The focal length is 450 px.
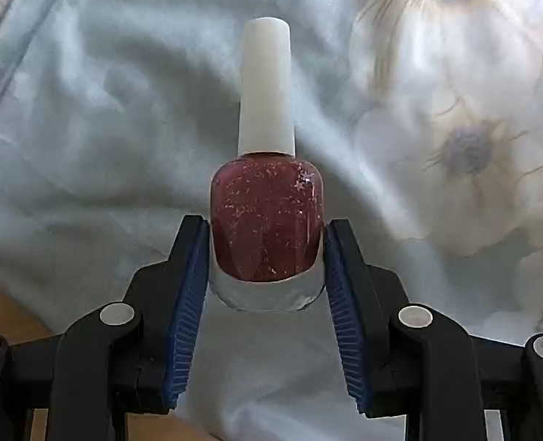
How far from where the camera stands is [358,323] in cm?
8.0

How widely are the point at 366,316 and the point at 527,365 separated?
31mm

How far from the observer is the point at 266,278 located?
0.11 m

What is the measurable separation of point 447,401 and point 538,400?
17 mm

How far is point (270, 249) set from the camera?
0.360ft

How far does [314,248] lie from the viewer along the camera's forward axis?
11.3 cm

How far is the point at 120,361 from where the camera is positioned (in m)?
0.07

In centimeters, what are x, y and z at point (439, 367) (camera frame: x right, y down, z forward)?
(2.6, 2.4, 6.7)

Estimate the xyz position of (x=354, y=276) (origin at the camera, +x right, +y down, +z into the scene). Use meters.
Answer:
(0.017, 0.012, 0.091)

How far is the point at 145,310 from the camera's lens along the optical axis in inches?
3.23

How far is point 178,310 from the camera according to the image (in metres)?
0.08

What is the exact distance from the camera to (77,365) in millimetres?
67

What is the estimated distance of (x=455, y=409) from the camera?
59mm

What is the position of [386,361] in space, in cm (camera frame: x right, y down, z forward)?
(2.0, 2.5, 7.4)
